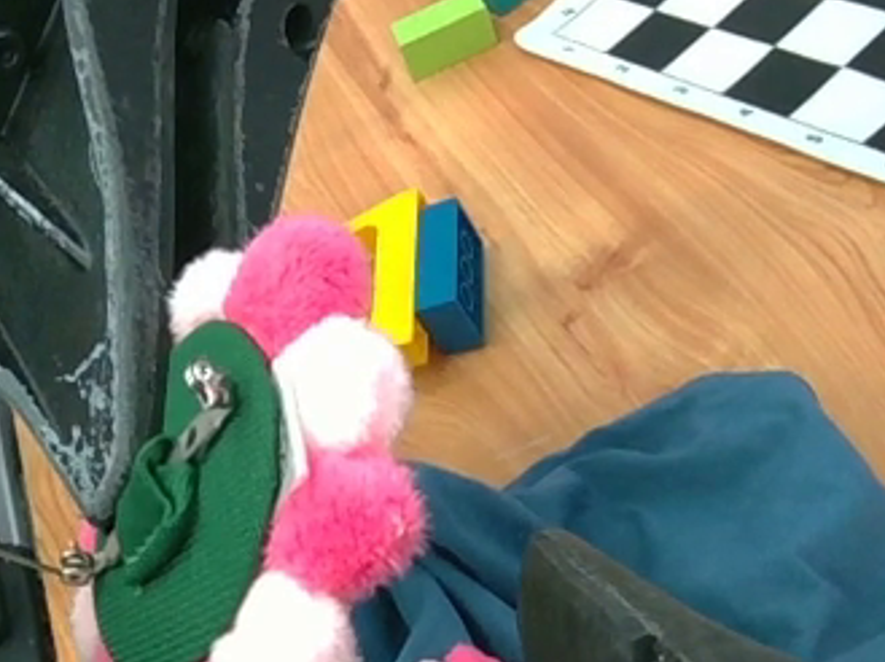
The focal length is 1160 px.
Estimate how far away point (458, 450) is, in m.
0.470
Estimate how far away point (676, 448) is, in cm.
39.0
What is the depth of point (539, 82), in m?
0.595
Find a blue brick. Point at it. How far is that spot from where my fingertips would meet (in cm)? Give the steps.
Where the fingertips would meet: pixel (227, 542), depth ≈ 14.9 cm
Blue brick: pixel (447, 286), depth ≈ 48.3 cm
Forward = object depth - fingertip depth = 48.3 - 14.9 = 33.4 cm
Right of the fingertips ≈ 7.9 cm
Down from the fingertips ≈ -6.6 cm
Distance = √(forward² + right² + down²) = √(33.4² + 7.9² + (-6.6)²) = 35.0 cm
